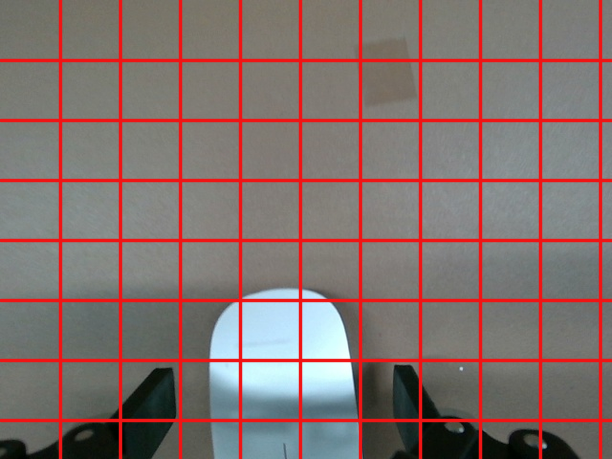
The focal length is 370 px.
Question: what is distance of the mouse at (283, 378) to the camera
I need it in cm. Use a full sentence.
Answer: Measured from the camera, the mouse at (283, 378) is 14.6 centimetres away.

